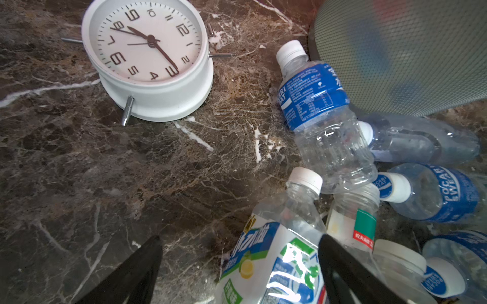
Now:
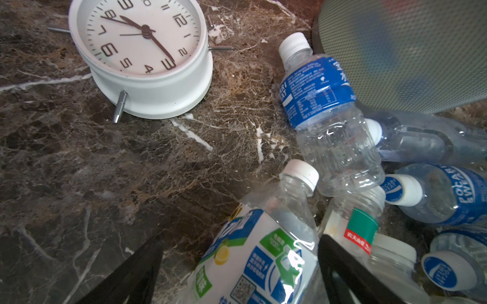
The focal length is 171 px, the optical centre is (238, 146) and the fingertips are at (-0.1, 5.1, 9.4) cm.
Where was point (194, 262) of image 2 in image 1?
[196, 256]
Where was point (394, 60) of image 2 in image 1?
[387, 65]
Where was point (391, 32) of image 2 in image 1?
[384, 39]
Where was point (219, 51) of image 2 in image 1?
[219, 57]
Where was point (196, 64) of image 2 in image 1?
[198, 71]
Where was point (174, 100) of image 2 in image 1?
[177, 104]
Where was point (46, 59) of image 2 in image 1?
[58, 65]
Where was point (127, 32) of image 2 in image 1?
[134, 42]
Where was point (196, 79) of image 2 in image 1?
[198, 85]
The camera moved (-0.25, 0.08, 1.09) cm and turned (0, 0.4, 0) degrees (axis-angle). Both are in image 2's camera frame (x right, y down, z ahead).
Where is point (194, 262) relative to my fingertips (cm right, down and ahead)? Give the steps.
Same point in image 1: (196, 256)
Lens distortion: small
With the camera's turn undone = (196, 256) rotated by (0, -0.4, 0) degrees = (195, 256)
Disparity in y = 256 - 262 = -6 px, too small to triangulate
Depth by eye: about 15.3 cm
Right of the camera: about -3.9 cm
Down from the camera: about 9.7 cm
From the fingertips = (right, down, depth) - fingertips = (-3.9, 9.7, 15.3) - (-0.1, 5.1, 9.4) = (-3.8, 4.6, 5.9) cm
Would the fingertips close on that exact spot? no
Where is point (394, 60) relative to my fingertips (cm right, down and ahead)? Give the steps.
Same point in image 1: (387, 65)
Lens distortion: small
With the camera's turn undone = (387, 65) rotated by (0, -0.4, 0) degrees = (385, 65)
Disparity in x = 385 - 394 = -9 px, too small to triangulate
Depth by eye: about 17.8 cm
Right of the camera: about 16.3 cm
Down from the camera: about -8.4 cm
From the fingertips = (right, down, depth) - fingertips = (16.3, -8.4, 17.8) - (-0.1, 5.1, 9.4) = (16.4, -13.5, 8.4) cm
Would the fingertips close on that exact spot? no
